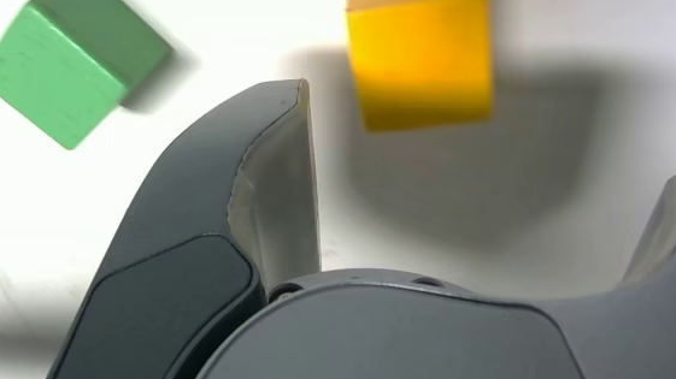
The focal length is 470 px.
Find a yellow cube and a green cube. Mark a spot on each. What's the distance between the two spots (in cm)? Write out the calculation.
Yellow cube: at (418, 25), depth ≈ 13.2 cm
Green cube: at (75, 52), depth ≈ 15.0 cm
Offset across the image ≈ 10.6 cm
Depth offset = 15.0 - 13.2 = 1.8 cm
Straight-line distance = √(offset across the image² + depth offset²) = √(10.6² + 1.8²) = 10.8 cm
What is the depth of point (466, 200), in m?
0.206
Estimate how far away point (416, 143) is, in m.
0.196
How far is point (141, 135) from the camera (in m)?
0.212
